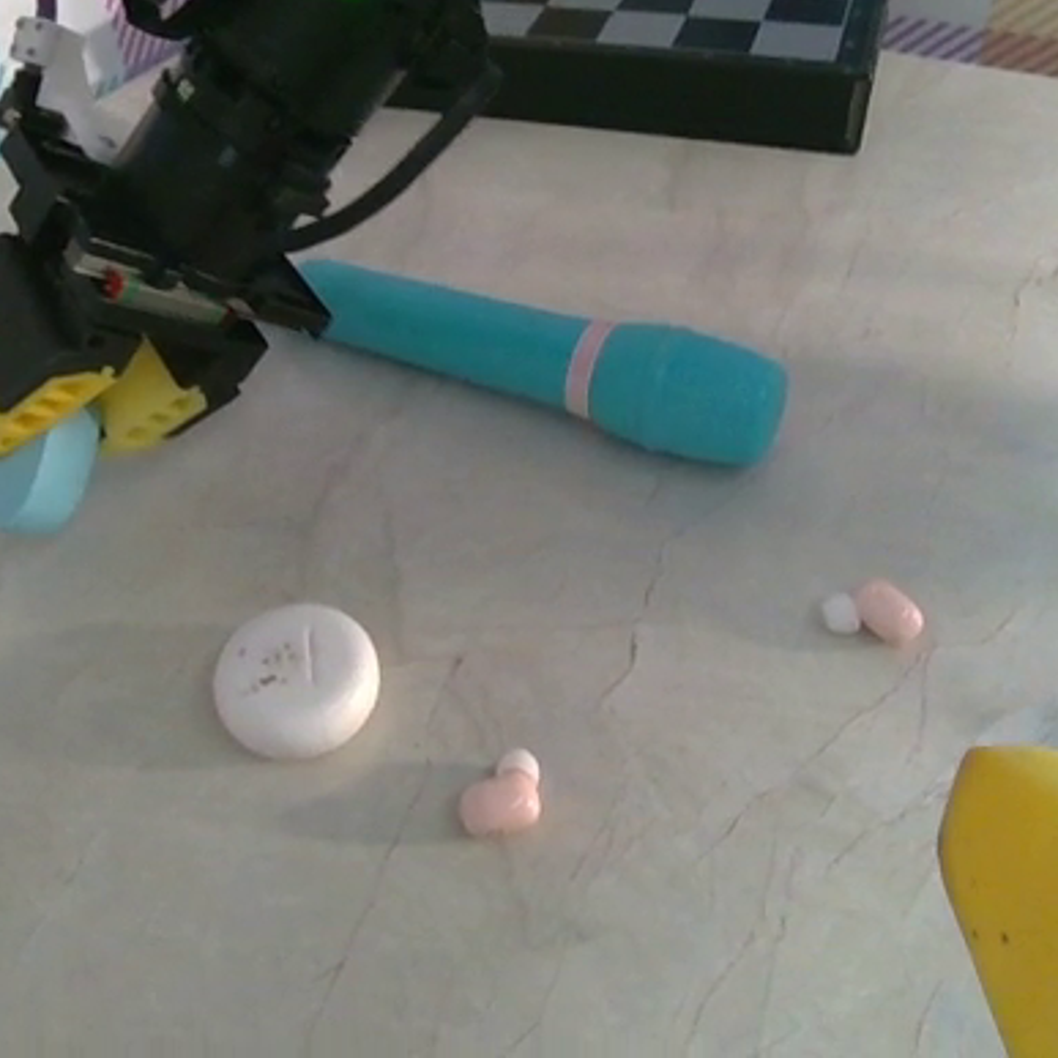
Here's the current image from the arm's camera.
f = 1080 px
(1) Measured lengthwise in real life, which is shorter, the closed white case located at (x=293, y=679) or the pale pink earbud?
Solution: the pale pink earbud
(2) In this photo, with respect to the pale pink earbud, does the closed white case located at (x=293, y=679) appear left or right?
Solution: left
